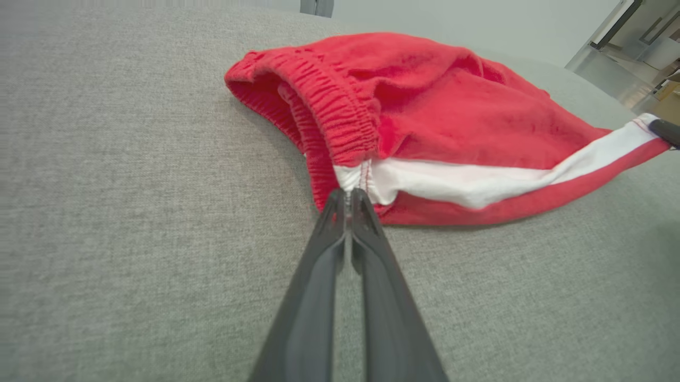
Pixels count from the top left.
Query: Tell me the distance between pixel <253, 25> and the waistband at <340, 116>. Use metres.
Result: Roughly 0.199 m.
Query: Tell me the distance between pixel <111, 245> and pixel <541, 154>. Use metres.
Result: Roughly 0.233 m.
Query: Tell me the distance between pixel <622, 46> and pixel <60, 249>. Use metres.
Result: Roughly 5.226 m.
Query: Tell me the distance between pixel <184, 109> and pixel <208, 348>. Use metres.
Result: Roughly 0.126 m.
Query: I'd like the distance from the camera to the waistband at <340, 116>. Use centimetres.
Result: That's 10.6 cm.
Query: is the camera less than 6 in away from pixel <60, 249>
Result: Yes.
